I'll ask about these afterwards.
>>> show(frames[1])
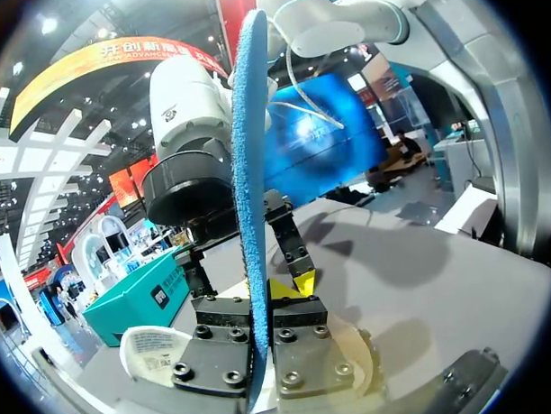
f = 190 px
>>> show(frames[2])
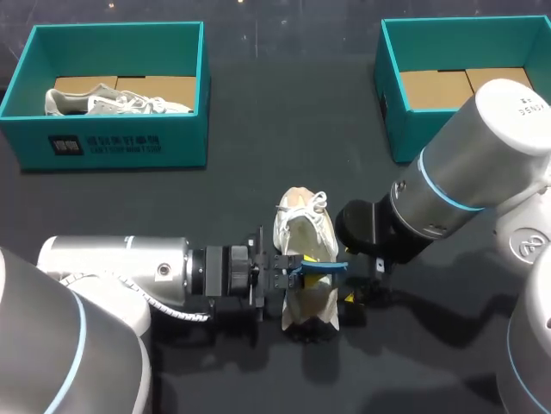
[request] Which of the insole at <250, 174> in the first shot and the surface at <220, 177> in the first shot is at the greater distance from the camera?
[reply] the surface at <220, 177> in the first shot
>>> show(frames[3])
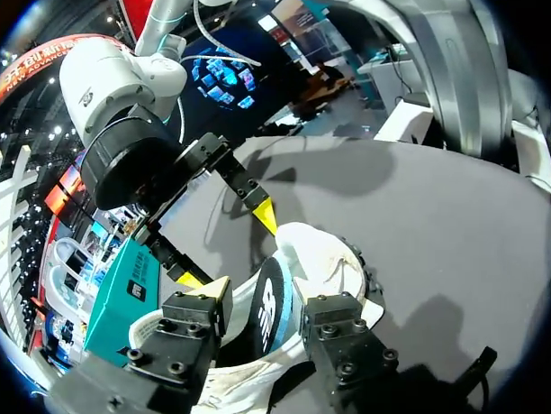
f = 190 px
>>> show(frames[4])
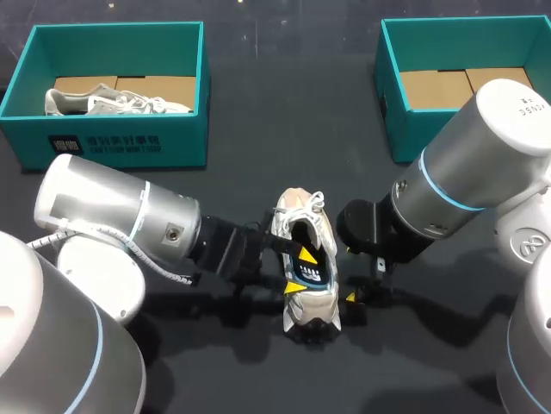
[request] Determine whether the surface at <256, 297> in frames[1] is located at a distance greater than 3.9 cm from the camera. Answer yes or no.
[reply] yes
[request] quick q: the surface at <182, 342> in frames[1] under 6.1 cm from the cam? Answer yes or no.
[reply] no
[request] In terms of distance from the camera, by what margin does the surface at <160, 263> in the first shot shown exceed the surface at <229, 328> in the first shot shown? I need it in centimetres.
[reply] 40.6 cm
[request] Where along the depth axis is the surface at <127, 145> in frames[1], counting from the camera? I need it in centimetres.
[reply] 501.8 cm
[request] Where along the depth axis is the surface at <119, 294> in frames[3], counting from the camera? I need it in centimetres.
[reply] 29.1 cm
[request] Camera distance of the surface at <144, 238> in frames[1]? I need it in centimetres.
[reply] 486.8 cm
